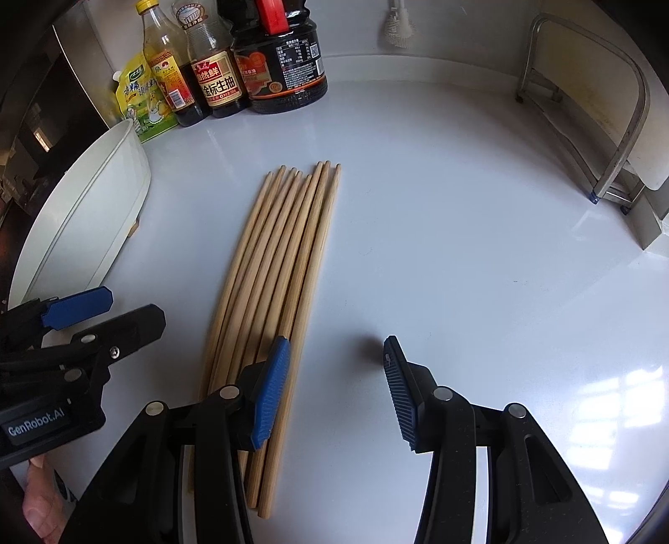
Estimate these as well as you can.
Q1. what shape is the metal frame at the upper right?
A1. It's an upright loop with a rounded top.

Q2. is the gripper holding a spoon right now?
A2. No, no spoon in it.

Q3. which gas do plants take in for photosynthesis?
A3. Carbon dioxide

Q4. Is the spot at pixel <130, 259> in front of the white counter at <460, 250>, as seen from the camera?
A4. No.

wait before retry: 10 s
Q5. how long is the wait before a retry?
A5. 10 s

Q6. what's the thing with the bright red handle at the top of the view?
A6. It's a big dark plastic jug with a printed label.

